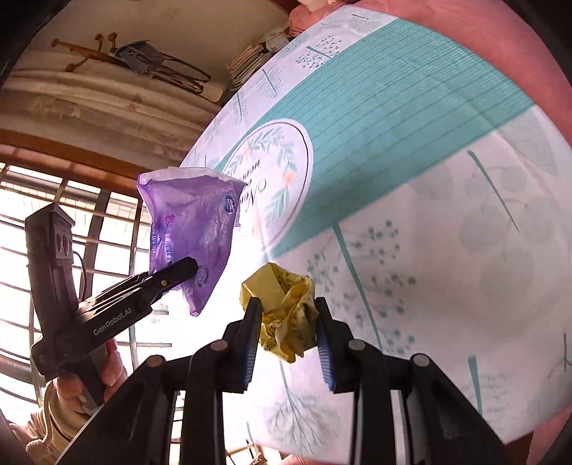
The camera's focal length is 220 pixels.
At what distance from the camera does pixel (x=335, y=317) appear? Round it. 17 centimetres
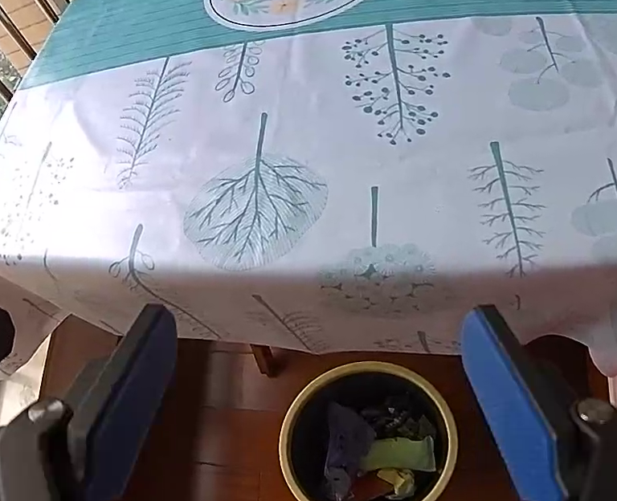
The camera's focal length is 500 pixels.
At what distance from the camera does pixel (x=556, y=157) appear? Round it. 29 centimetres
